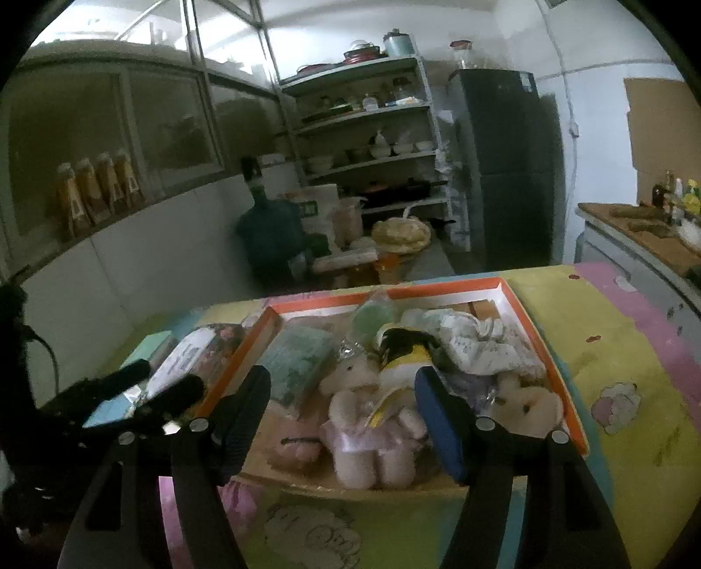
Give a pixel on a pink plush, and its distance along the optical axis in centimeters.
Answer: (368, 420), 15 cm
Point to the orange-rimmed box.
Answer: (540, 347)
